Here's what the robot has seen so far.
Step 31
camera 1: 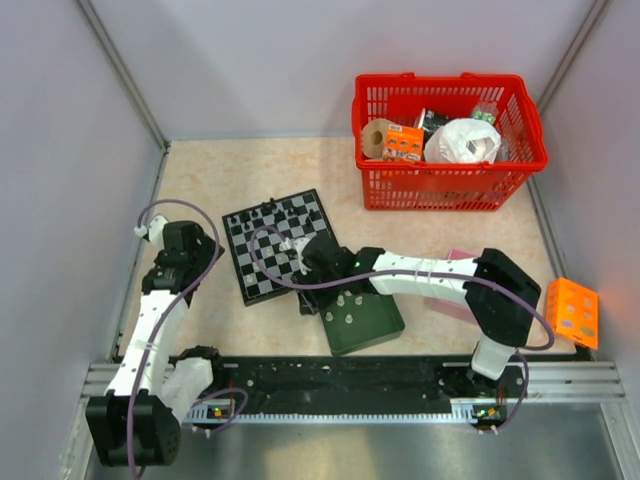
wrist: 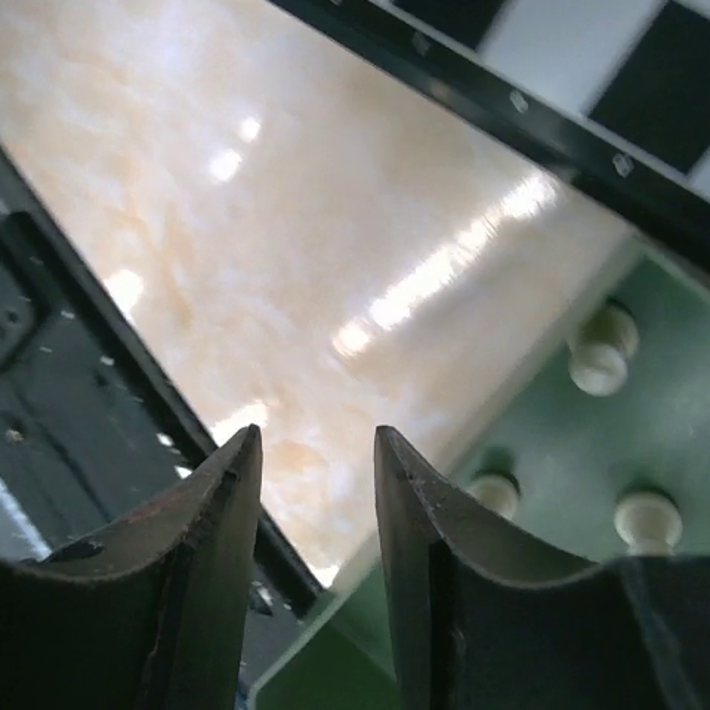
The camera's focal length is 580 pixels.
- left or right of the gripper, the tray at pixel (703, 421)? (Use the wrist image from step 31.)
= right
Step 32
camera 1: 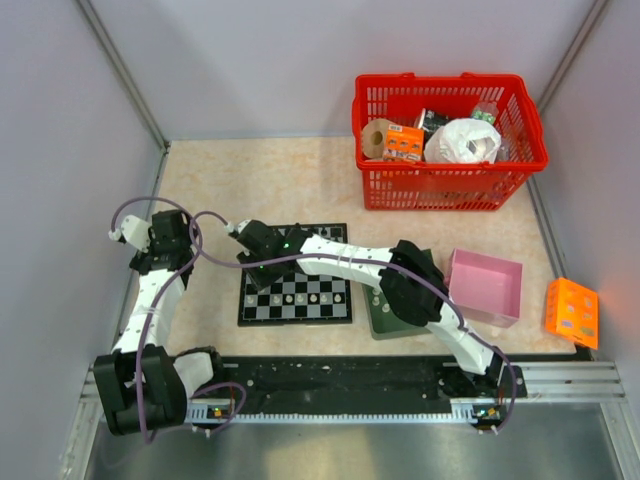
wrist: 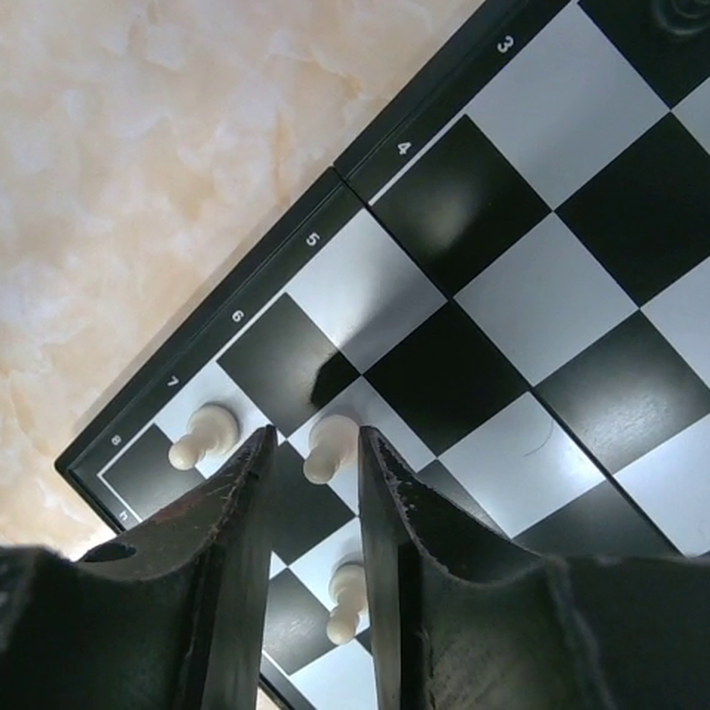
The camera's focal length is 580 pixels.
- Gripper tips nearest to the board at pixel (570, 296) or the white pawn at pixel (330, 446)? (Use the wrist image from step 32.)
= white pawn
